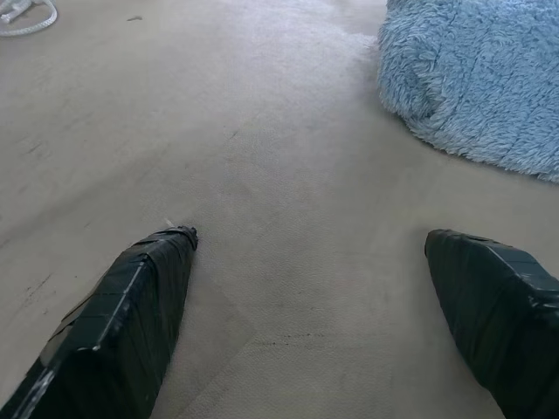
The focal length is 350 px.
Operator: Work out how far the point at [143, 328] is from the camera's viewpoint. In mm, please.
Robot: 64 millimetres
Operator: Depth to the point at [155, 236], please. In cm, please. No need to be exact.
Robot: 9 centimetres
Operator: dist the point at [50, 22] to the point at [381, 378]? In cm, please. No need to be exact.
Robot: 23 centimetres
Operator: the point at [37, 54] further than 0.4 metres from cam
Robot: nope
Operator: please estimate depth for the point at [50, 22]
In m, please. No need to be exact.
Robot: 0.19 metres
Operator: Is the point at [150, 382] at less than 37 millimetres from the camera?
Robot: nope
